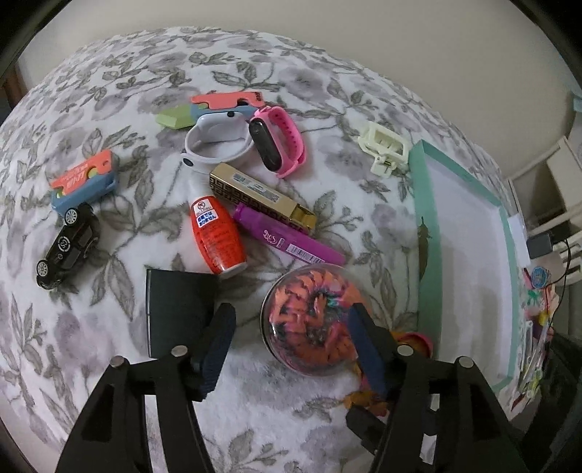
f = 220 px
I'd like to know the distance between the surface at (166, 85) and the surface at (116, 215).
About 18.0 cm
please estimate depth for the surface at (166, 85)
About 18.4 cm
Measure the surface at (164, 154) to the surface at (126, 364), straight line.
About 16.6 cm
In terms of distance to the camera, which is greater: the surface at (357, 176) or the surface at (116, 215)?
The surface at (357, 176)
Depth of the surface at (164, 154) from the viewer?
About 15.9 cm
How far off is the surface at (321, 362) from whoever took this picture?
About 11.6 cm
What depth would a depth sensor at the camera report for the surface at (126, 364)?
About 6.1 cm
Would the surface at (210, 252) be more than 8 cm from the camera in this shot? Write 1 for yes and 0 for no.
1
